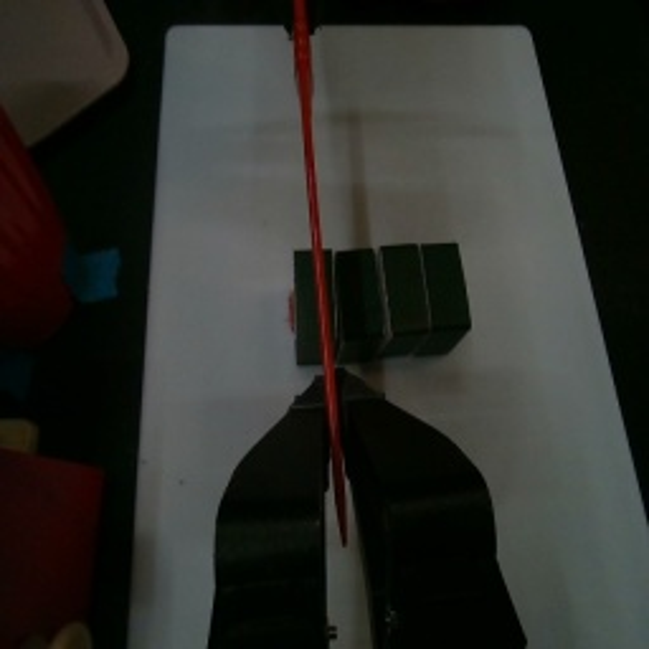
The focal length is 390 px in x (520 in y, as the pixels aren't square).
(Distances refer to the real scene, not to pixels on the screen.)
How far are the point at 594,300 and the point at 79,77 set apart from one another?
32.8 centimetres

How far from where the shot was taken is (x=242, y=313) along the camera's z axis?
8.26 inches

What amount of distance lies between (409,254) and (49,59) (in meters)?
0.251

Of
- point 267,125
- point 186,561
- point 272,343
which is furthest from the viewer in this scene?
point 267,125

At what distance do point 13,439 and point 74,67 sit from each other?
0.177 meters

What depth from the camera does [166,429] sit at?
19.2 centimetres

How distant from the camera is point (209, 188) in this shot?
0.752 feet

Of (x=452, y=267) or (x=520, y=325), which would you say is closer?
(x=452, y=267)

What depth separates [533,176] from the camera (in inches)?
9.48

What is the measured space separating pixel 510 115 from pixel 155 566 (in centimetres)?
28.1

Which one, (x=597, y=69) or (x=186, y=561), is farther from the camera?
(x=597, y=69)

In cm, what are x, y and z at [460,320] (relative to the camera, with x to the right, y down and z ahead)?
(5.9, -0.2, 17.3)

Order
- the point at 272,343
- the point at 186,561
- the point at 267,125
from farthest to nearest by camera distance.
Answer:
the point at 267,125
the point at 272,343
the point at 186,561

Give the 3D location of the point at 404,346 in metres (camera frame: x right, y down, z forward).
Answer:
(0.037, 0.007, 0.185)

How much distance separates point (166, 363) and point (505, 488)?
17.6cm

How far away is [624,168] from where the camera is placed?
0.798ft

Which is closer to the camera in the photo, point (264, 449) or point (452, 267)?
point (264, 449)

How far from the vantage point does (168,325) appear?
0.678 ft

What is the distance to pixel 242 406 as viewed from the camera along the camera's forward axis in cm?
19.6

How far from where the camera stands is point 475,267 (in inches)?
8.73

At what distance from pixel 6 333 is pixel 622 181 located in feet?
1.154

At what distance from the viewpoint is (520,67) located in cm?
26.5

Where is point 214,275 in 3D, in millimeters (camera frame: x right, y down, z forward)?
(-62, -21, 215)
